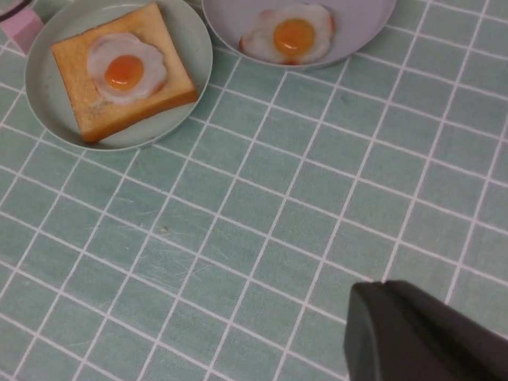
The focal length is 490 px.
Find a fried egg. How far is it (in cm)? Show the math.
Pixel: (288, 35)
Opposite edges: (242, 34), (333, 34)
Span in pixels = 333 - 242 = 91 px
Physical span ≈ 8.7 cm
Distance from the camera = focal length * physical span / span in pixels = 490 * 8.7 / 91 = 46.8 cm
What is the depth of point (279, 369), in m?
0.382
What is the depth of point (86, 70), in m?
0.475
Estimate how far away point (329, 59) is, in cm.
44.7
